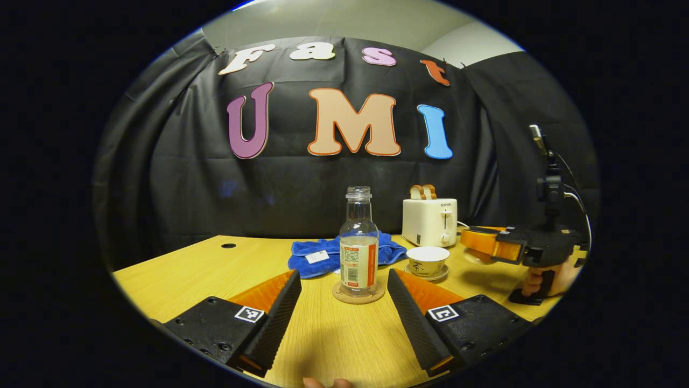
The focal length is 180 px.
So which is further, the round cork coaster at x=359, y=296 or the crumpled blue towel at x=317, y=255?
The crumpled blue towel.

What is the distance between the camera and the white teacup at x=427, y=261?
27.3 cm.

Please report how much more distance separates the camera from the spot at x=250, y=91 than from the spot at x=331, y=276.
19.6 cm.

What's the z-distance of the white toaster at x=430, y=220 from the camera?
44.6 cm.

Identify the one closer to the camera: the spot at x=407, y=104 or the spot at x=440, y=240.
The spot at x=440, y=240.

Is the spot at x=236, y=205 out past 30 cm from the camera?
Yes.

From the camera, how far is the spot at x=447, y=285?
24.6 cm.

